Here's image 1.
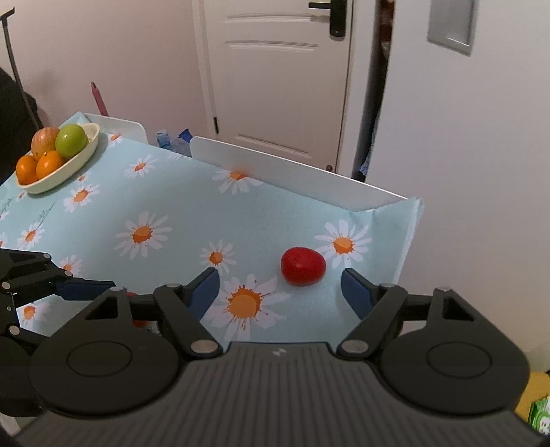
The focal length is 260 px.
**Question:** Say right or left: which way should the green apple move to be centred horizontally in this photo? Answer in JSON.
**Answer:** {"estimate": "right"}

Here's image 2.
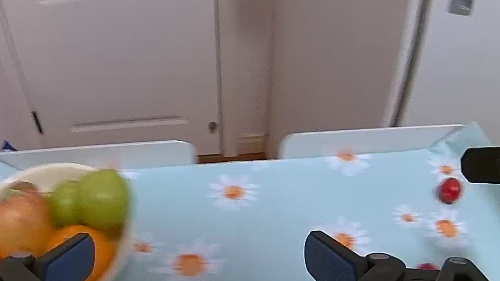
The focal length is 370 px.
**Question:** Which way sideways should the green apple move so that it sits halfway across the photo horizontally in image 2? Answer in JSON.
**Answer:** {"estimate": "right"}

